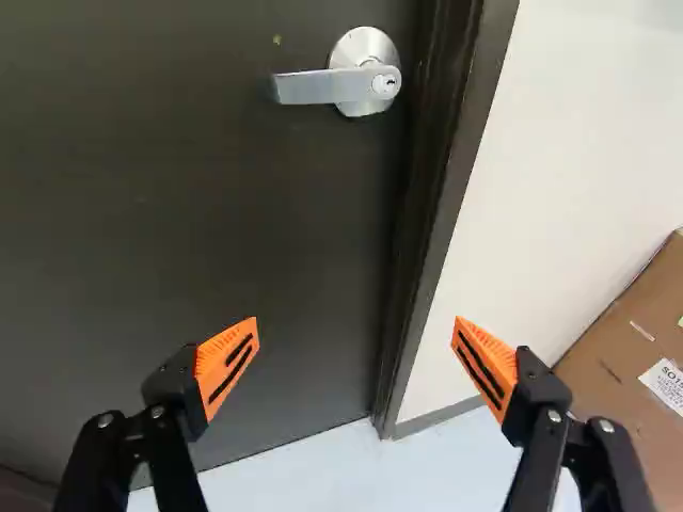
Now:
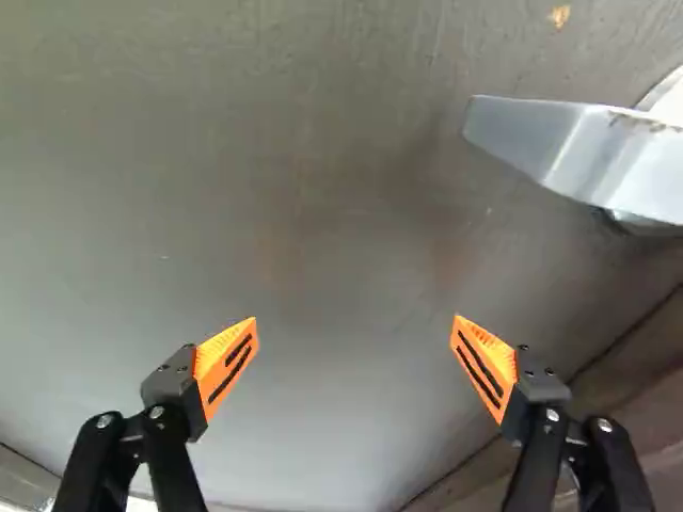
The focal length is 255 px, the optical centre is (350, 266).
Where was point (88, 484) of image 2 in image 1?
on the gripper
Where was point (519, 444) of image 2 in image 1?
on the gripper
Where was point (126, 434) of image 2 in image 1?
on the gripper
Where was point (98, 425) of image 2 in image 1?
on the gripper
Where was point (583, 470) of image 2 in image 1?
on the gripper
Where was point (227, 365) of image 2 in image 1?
on the gripper
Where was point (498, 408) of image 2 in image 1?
on the gripper
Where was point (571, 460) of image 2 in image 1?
on the gripper
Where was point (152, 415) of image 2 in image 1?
on the gripper
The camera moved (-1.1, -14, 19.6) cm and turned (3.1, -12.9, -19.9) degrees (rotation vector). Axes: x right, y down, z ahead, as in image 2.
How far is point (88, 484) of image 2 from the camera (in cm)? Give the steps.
Match in image 1: it moves with the camera, so can't triangulate
Depth by eye ≈ 8.0 cm
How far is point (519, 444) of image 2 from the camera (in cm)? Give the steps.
Match in image 1: it moves with the camera, so can't triangulate
Depth by eye ≈ 11.1 cm
